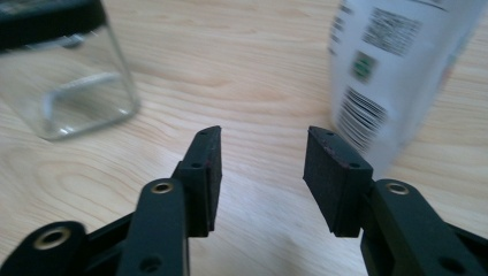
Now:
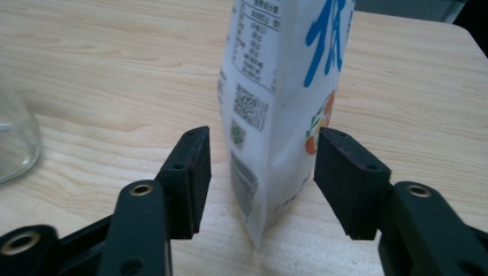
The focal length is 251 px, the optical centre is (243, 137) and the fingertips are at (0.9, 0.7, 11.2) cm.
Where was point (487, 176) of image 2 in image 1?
out of view
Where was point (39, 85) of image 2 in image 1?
[125, 48]
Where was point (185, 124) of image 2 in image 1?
[269, 82]
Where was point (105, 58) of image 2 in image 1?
[181, 25]
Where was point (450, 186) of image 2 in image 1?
out of view
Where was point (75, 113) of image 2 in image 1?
[162, 70]
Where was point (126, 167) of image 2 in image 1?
[217, 116]
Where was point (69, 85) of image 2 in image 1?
[152, 48]
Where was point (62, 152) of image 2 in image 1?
[156, 102]
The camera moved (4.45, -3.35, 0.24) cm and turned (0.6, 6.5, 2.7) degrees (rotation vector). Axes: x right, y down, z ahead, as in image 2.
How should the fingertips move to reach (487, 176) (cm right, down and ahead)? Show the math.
Same point in image 1: out of view, so can't triangulate
Estimated depth ≈ 18.1 cm
Right of the camera = (x - centre x) * depth / focal length = (487 - 243) * 18.1 / 251 = 17.6 cm
Down from the camera = (y - centre y) * depth / focal length = (176 - 137) * 18.1 / 251 = 2.8 cm
From the fingertips = (right, down, depth) - fingertips = (17.6, 2.8, 18.1) - (0.9, 0.7, 11.2) = (16.7, 2.1, 6.9) cm
Is that point where the fingertips would close? no
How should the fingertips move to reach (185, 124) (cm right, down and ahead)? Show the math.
Same point in image 1: (269, 82)
Lens distortion: small
With the camera's turn undone = (269, 82) rotated by (-0.6, -6.5, -2.7) degrees = (238, 85)
Shift in x = 238 - 185 = 53 px
Pixels from centre = 238 - 243 = -5 px
Depth = (focal length * move right - pixels from centre * move ahead) / shift = (251 * 4.45 - (-5) * 0.24) / 53 = (1116.95 - (-1.2)) / 53 = 1118.15 / 53 = 21.1 cm
Right of the camera = (x - centre x) * depth / focal length = (185 - 243) * 21.1 / 251 = -4.9 cm
Down from the camera = (y - centre y) * depth / focal length = (124 - 137) * 21.1 / 251 = -1.1 cm
From the fingertips = (right, down, depth) - fingertips = (-4.9, -1.1, 21.1) - (0.9, 0.7, 11.2) = (-5.8, -1.8, 9.9) cm
Is that point where the fingertips would close? no
